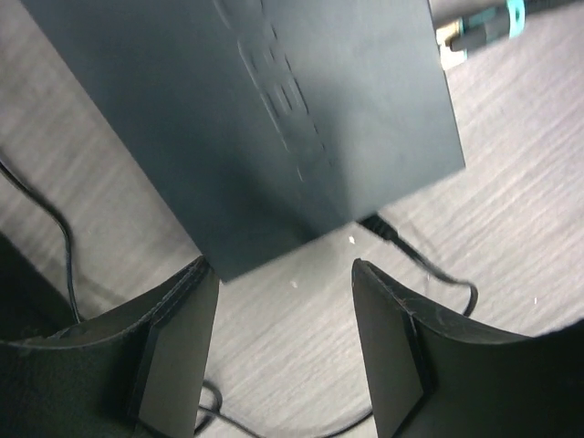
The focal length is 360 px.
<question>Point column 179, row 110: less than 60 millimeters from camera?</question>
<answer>No.</answer>
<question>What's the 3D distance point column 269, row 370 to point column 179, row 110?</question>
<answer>Approx. 147 millimeters.</answer>
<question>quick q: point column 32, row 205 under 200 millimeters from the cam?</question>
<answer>Yes.</answer>
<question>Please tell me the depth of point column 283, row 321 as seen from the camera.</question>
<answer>Approx. 181 millimeters.</answer>
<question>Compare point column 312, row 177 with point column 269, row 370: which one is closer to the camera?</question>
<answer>Point column 312, row 177.</answer>
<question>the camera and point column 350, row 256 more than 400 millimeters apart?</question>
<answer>No.</answer>
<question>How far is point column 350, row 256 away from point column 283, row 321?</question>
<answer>Approx. 48 millimeters.</answer>
